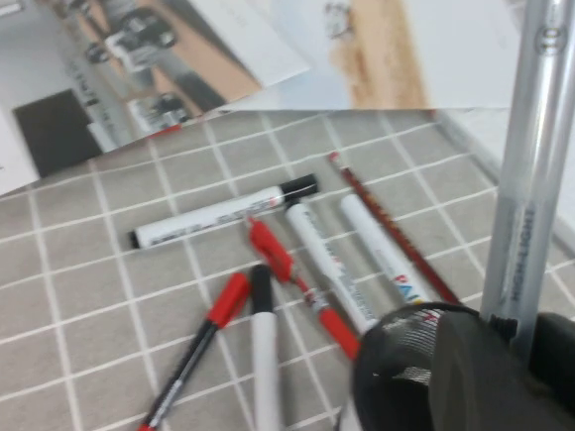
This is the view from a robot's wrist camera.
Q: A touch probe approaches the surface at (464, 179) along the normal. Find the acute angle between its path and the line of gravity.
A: 0°.
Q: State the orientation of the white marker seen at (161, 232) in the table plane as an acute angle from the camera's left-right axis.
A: 24°.
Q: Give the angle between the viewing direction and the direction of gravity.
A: 36°.
